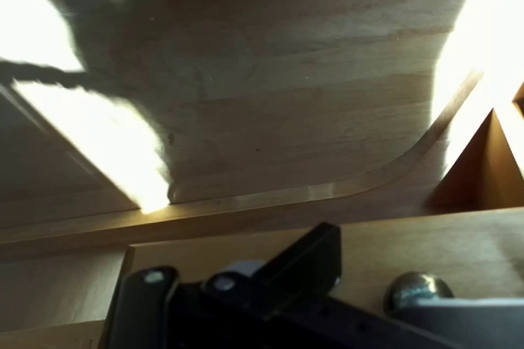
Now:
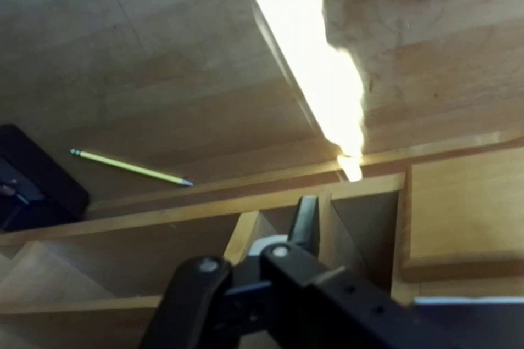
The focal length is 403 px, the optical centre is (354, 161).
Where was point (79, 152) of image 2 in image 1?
out of view
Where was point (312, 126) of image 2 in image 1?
[95, 177]
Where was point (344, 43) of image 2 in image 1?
[120, 93]
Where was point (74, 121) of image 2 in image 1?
out of view
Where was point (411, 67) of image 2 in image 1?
[223, 123]
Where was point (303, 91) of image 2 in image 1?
[71, 142]
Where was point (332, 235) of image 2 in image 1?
out of view
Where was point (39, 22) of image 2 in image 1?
out of view
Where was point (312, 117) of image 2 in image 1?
[93, 169]
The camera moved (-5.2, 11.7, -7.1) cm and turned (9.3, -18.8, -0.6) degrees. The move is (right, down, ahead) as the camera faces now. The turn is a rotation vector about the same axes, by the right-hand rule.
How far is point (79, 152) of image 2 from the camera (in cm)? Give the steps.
Same point in image 1: out of view, so can't triangulate
Estimated depth ≈ 56.8 cm
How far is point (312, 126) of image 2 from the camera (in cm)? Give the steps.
Same point in image 1: (95, 177)
Lens distortion: small
Without the rotation = (95, 177) rotated by (-9.3, 18.8, 0.6) degrees = (251, 236)
Parallax in y = 236 − 126 = 110 px
Pixels from centre = 236 − 161 = 75 px
Depth = (focal length × move down − pixels from centre × move ahead) ÷ parallax = (403 × 11.7 − 75 × (-7.1)) ÷ 110 = (4715.1 − (-532.5)) ÷ 110 = 5247.6 ÷ 110 = 47.7 cm
